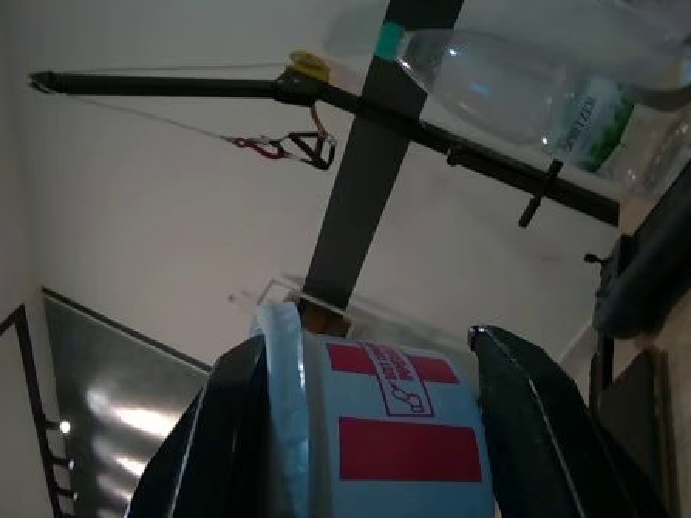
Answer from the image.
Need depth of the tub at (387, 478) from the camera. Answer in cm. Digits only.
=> 8.6
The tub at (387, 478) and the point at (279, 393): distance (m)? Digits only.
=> 0.019
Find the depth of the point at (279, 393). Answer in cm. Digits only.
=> 8.9
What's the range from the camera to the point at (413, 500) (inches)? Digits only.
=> 3.4
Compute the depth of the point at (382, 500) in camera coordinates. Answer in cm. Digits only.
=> 8.4
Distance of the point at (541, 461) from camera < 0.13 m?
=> Yes
